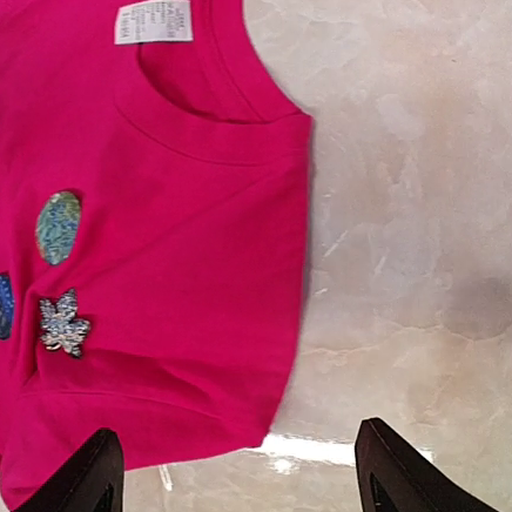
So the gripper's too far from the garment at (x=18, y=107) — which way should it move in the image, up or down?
Up.
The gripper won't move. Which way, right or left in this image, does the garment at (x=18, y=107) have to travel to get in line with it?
Right.
